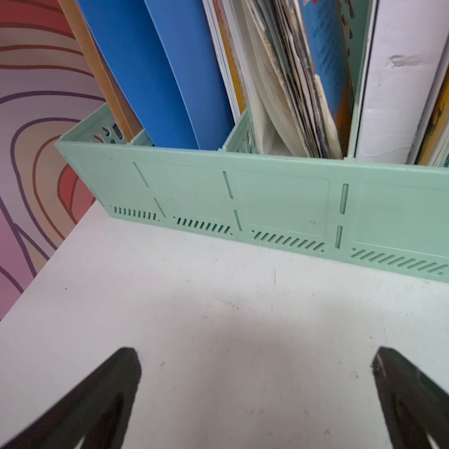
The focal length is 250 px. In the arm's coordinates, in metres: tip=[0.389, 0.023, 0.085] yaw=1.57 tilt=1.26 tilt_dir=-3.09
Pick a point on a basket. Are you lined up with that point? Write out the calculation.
Basket: at (411, 220)
Where the gripper would land if it went straight down: (272, 408)
Gap right in the picture ≈ 0.094 m
Gap up in the picture ≈ 0.076 m
Picture right, in the arm's axes = (cos(yaw), sin(yaw)) = (cos(1.57), sin(1.57)) = (0.001, 1.000)
Picture up, in the arm's axes = (-sin(yaw), cos(yaw)) = (-1.000, 0.001)
Move = gap right × picture right + gap up × picture up = 0.094 × (0.001, 1.000) + 0.076 × (-1.000, 0.001) = (-0.076, 0.094) m
New position = tip + move = (0.389, 0.023) + (-0.076, 0.094) = (0.313, 0.117) m
Distance to move = √((-0.076)² + 0.094²) = 0.121 m
Lined up (within 0.02 m)? 0.121 ≥ 0.02, so no
